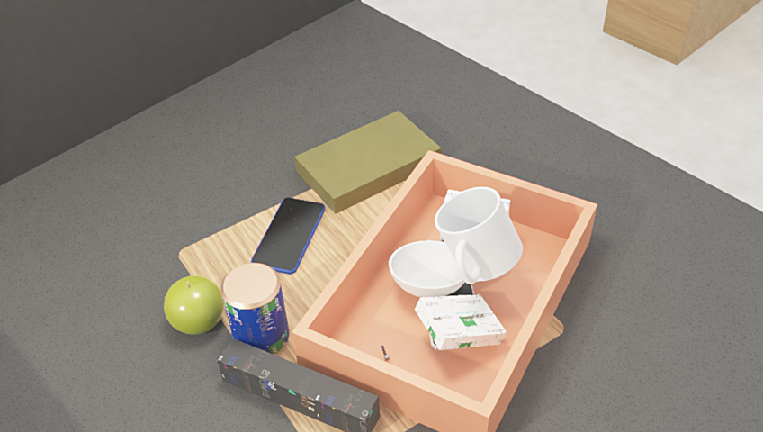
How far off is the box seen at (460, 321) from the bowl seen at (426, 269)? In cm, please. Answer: approximately 13.6 centimeters
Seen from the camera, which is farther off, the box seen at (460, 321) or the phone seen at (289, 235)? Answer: the phone
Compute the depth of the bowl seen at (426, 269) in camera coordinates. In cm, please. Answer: approximately 116.7 centimeters
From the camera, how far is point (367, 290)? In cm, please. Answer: approximately 115.9 centimeters
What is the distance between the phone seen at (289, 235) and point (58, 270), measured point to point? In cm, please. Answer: approximately 33.5 centimeters
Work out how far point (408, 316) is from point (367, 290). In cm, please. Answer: approximately 7.3 centimeters
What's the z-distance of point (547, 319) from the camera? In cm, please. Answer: approximately 109.1 centimeters
